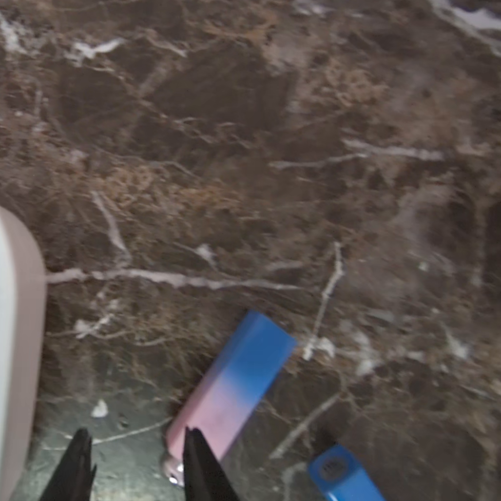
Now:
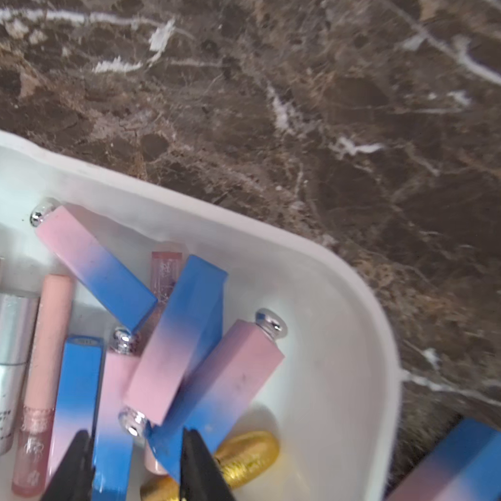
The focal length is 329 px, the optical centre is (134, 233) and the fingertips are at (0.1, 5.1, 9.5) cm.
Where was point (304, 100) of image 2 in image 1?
[32, 14]
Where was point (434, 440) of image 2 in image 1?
[221, 343]
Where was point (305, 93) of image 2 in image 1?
[33, 7]
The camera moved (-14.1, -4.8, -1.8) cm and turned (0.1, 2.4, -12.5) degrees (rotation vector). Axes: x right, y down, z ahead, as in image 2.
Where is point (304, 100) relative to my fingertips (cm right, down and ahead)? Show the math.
Same point in image 1: (32, 14)
Lens distortion: small
With the camera's turn undone = (32, 14) rotated by (-0.1, -2.4, 12.5) degrees = (68, -6)
Parallax in x = 68 − 304 = -236 px
Pixels from centre = 68 − 134 = -66 px
Depth = (focal length × move right − pixels from centre × move ahead) / parallax = (329 × (-14.1) − (-66) × (-1.8)) / (-236) = (-4638.9 − 118.8) / (-236) = -4757.7 / (-236) = 20.2 cm
Right of the camera ≈ 10.5 cm
Down from the camera ≈ -7.7 cm
Offset = (right, down, depth) − fingertips = (10.5, -7.7, 20.2) − (0.1, 5.1, 9.5) = (10.4, -12.8, 10.7) cm
Between the fingers? no
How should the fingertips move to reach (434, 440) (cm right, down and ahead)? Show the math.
Same point in image 1: (221, 343)
Lens distortion: small
With the camera's turn undone = (221, 343) rotated by (-0.1, -2.4, 12.5) degrees = (181, 357)
Parallax in x = 181 − 434 = -253 px
Pixels from centre = 181 − 134 = 47 px
Depth = (focal length × move right − pixels from centre × move ahead) / parallax = (329 × (-14.1) − 47 × (-1.8)) / (-253) = (-4638.9 − (-84.6)) / (-253) = -4554.3 / (-253) = 18.0 cm
Right of the camera ≈ 16.5 cm
Down from the camera ≈ 10.6 cm
Offset = (right, down, depth) − fingertips = (16.5, 10.6, 18.0) − (0.1, 5.1, 9.5) = (16.4, 5.5, 8.5) cm
Between the fingers? no
